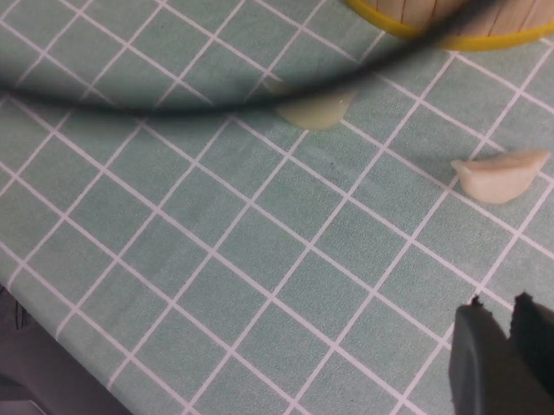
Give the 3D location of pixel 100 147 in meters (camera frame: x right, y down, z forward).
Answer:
(-0.123, -0.042, 0.370)

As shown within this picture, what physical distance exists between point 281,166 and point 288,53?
8.3 cm

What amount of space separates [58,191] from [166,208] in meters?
0.08

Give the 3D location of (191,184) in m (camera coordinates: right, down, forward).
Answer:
(-0.057, -0.016, 0.353)

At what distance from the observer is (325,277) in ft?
1.06

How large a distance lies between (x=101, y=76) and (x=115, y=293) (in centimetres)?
15.8

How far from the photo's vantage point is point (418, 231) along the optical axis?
323mm

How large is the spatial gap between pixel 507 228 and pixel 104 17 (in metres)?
0.32

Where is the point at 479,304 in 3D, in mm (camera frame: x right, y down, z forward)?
(119, 57, 305)

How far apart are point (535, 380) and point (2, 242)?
36.0 centimetres

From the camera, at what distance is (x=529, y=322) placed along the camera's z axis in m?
0.10

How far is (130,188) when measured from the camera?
359 mm

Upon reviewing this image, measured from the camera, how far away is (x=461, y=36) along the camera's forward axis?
1.102 ft

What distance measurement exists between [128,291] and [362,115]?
19.2 cm

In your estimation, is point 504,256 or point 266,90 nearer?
point 504,256

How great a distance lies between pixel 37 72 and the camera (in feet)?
1.29

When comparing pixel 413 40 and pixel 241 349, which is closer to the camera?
pixel 241 349

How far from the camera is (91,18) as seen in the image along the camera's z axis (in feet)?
1.31

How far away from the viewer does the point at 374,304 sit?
316mm

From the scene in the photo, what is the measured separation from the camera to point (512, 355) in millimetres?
87
